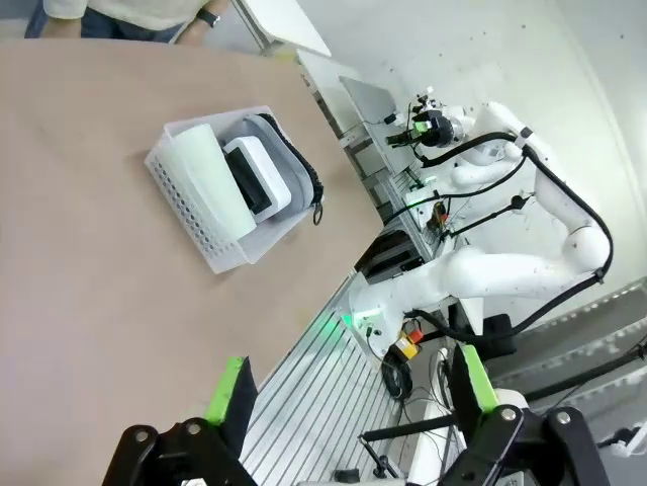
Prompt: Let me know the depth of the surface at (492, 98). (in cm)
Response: 299 cm

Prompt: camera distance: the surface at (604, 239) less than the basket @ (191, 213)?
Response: No

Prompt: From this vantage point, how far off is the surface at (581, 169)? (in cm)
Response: 286 cm

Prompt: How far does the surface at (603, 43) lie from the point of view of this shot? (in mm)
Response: 2244 mm

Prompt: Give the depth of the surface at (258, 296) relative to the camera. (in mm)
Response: 557 mm

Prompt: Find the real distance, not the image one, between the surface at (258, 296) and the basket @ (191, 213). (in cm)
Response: 17 cm

